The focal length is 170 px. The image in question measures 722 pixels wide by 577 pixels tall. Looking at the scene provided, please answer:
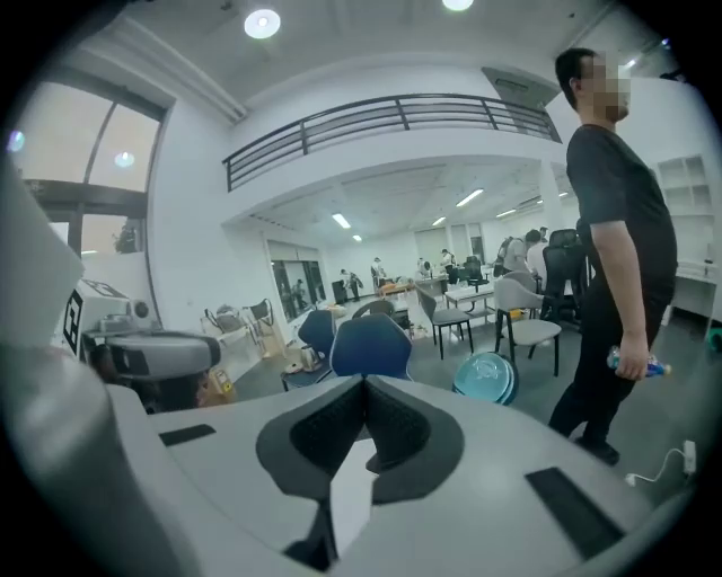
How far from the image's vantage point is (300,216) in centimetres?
406.7

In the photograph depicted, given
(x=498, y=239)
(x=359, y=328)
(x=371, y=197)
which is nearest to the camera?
(x=359, y=328)

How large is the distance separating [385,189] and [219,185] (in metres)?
3.382

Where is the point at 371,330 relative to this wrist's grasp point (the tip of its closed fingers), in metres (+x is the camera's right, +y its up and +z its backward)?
(0.058, -0.170, -0.906)

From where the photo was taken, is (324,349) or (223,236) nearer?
(324,349)

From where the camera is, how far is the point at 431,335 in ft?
8.477

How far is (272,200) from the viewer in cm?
236.3

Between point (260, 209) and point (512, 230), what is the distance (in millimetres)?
8334

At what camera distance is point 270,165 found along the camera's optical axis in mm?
2399

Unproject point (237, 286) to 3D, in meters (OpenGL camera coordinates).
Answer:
(-2.371, 0.130, -2.811)

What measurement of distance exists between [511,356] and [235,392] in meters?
2.679

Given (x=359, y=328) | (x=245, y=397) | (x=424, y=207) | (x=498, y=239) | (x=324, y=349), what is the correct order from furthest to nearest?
(x=498, y=239), (x=424, y=207), (x=245, y=397), (x=324, y=349), (x=359, y=328)

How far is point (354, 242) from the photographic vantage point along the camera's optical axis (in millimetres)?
6325

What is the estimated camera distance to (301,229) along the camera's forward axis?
5.107m

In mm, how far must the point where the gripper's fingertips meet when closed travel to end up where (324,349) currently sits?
1472

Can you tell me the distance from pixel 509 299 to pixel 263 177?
3.643 metres

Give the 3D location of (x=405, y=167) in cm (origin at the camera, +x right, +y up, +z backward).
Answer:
(63.1, 188.9, -218.0)

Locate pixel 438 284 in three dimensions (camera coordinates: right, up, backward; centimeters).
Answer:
(226.8, 27.5, -492.8)

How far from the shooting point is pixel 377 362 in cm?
100.3

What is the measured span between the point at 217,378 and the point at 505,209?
9.144 m

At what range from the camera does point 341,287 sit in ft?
21.892

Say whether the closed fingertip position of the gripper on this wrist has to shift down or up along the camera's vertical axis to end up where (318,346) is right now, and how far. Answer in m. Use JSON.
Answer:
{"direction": "down", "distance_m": 0.424}

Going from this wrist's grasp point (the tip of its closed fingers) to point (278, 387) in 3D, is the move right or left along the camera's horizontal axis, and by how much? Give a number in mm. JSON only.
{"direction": "left", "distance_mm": 1105}

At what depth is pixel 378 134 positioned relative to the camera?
214.1cm

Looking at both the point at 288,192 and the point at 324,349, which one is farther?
the point at 288,192

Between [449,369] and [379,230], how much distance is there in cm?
536.0

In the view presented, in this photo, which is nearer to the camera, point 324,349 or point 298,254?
point 324,349
